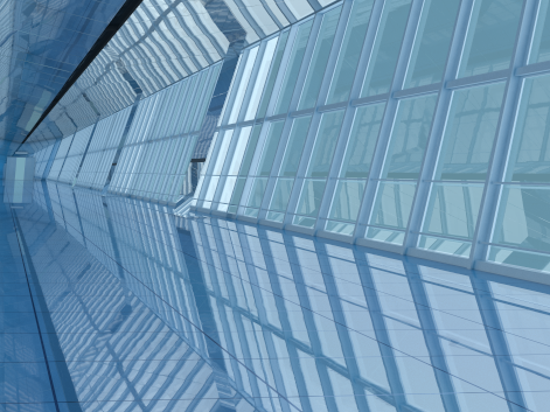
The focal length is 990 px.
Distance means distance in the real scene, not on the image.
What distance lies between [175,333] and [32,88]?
1184 inches

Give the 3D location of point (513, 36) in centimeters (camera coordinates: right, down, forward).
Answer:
(893, -610, 3734)

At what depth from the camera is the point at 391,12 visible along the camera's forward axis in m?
37.0

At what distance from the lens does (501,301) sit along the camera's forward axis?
898cm

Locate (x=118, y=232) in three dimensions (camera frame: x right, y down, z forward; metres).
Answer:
(-2.58, 0.41, 17.26)

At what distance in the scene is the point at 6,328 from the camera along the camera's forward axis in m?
6.73

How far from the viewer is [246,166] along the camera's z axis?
41.1 metres

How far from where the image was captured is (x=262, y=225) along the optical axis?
68.6 feet

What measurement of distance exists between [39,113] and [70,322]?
1715 inches

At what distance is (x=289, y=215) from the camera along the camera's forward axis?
19842 millimetres

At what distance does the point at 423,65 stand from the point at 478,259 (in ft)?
79.1

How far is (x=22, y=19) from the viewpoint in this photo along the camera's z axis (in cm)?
1973

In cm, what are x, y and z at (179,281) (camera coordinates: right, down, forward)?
(-89, 65, 982)

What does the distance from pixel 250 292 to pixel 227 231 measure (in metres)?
9.36

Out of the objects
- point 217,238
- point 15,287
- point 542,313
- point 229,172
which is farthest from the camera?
point 229,172

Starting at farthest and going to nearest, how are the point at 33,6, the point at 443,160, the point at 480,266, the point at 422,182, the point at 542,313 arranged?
1. the point at 443,160
2. the point at 33,6
3. the point at 422,182
4. the point at 480,266
5. the point at 542,313

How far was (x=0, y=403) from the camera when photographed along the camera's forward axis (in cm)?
468

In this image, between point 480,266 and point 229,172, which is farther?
point 229,172

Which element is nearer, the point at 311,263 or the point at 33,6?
the point at 311,263

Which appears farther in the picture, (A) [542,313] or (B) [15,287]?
(B) [15,287]

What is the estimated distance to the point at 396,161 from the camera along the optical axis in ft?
111

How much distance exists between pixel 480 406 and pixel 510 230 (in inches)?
1238

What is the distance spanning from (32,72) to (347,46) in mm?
12554
